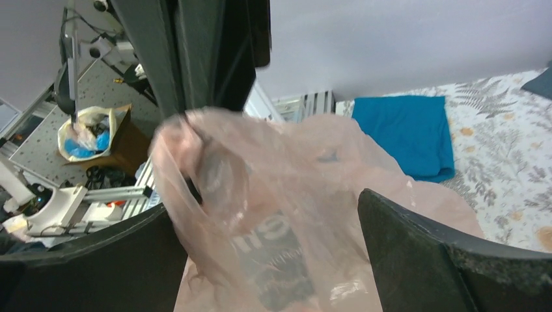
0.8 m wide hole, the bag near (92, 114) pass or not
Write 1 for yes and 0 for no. 1
